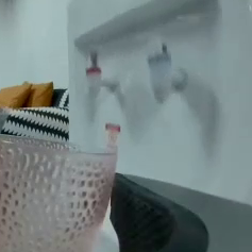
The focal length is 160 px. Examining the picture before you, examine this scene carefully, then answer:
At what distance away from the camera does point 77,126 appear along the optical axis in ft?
1.032

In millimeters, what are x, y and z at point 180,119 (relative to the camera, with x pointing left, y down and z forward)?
(-66, -7, 211)

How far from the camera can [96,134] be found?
0.311m

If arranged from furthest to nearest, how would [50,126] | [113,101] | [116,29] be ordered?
[50,126], [113,101], [116,29]

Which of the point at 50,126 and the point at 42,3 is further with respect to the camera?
the point at 42,3

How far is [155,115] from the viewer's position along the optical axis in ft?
0.761

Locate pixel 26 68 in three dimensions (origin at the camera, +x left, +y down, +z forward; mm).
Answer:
(1047, -618, 1424)

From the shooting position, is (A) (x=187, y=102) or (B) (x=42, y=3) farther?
(B) (x=42, y=3)

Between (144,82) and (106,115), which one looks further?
(106,115)

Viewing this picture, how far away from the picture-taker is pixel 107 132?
0.293 meters

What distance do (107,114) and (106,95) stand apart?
0.034 m

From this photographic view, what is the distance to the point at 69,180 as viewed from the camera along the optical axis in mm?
68

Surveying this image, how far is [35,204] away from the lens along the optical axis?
6.1 centimetres

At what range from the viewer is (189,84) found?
0.196 m

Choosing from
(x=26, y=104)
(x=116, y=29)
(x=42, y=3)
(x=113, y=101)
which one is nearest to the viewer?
(x=116, y=29)

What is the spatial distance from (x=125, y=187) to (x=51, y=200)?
3.7 cm

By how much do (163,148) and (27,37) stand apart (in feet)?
5.890

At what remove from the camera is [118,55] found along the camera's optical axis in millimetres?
250

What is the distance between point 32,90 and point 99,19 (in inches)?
31.72

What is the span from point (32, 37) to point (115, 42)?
1.476 metres

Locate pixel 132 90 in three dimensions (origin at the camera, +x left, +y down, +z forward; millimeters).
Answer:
(-11, -53, 248)

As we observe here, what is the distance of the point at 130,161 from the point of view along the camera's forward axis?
26.8 cm

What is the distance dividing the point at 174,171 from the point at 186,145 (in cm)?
3.9
